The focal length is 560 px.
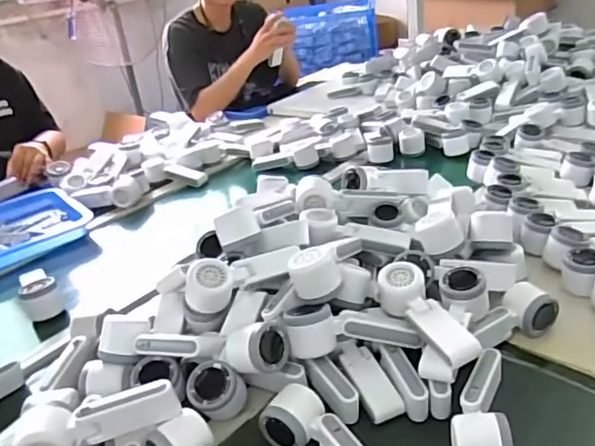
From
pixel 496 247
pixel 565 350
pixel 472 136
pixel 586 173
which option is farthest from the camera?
pixel 472 136

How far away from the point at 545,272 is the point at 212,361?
0.52 metres

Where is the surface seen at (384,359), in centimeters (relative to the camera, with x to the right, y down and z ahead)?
(10.9, 16.9, 69.2)

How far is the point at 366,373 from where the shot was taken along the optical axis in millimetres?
681

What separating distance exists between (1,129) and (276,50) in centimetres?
87.8

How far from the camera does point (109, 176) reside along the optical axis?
141.9 centimetres

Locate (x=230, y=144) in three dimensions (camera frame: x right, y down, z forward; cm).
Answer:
(-17.7, -21.0, 153.3)

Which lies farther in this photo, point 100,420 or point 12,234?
point 12,234

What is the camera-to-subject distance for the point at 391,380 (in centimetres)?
67.0

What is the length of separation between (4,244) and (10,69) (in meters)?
0.82

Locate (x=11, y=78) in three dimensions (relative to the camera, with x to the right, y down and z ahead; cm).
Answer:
(-87.4, -44.4, 179.0)

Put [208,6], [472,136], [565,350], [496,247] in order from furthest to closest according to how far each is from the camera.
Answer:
1. [208,6]
2. [472,136]
3. [496,247]
4. [565,350]

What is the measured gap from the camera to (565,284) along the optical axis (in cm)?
80.3

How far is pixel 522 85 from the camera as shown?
4.472 ft

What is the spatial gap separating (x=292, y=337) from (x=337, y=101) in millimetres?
1231

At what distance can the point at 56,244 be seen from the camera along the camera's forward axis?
1.18 meters

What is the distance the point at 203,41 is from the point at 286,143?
0.66 m

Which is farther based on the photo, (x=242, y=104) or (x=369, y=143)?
(x=242, y=104)

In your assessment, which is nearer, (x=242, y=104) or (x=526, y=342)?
(x=526, y=342)

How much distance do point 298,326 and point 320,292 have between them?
2.08 inches

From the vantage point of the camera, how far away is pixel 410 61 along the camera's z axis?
171.6 centimetres

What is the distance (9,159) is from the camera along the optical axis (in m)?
1.52

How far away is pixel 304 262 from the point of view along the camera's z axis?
70.7cm
